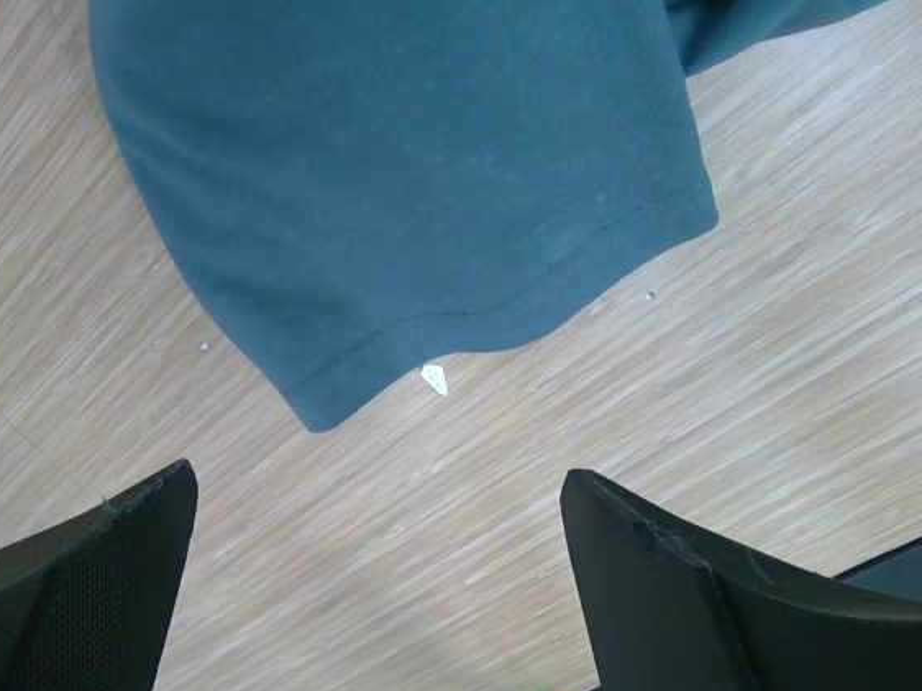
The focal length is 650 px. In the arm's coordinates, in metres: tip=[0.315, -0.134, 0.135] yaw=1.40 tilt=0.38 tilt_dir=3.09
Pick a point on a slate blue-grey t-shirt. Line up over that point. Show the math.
Slate blue-grey t-shirt: pixel (387, 187)
Going straight down, the gripper lands at: (400, 312)
Gap right in the picture ≈ -0.003 m
Gap up in the picture ≈ 0.048 m
Picture right, in the arm's axes = (cos(yaw), sin(yaw)) = (cos(1.40), sin(1.40)) = (0.170, 0.985)
Picture up, in the arm's axes = (-sin(yaw), cos(yaw)) = (-0.985, 0.170)
Move = gap right × picture right + gap up × picture up = -0.003 × (0.170, 0.985) + 0.048 × (-0.985, 0.170) = (-0.048, 0.005) m
New position = tip + move = (0.315, -0.134) + (-0.048, 0.005) = (0.267, -0.129) m
Distance to move = √((-0.048)² + 0.005²) = 0.048 m
Lined up to begin with (within 0.02 m)? 0.048 ≥ 0.02, so no
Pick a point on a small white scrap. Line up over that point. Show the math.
Small white scrap: pixel (432, 373)
Going straight down, the gripper lands at: (400, 312)
Gap right in the picture ≈ 0.013 m
Gap up in the picture ≈ -0.034 m
Picture right, in the arm's axes = (cos(yaw), sin(yaw)) = (cos(1.40), sin(1.40)) = (0.170, 0.985)
Picture up, in the arm's axes = (-sin(yaw), cos(yaw)) = (-0.985, 0.170)
Move = gap right × picture right + gap up × picture up = 0.013 × (0.170, 0.985) + (-0.034) × (-0.985, 0.170) = (0.036, 0.007) m
New position = tip + move = (0.315, -0.134) + (0.036, 0.007) = (0.351, -0.127) m
Distance to move = √(0.036² + 0.007²) = 0.037 m
Lined up to begin with (within 0.02 m)? 0.037 ≥ 0.02, so no
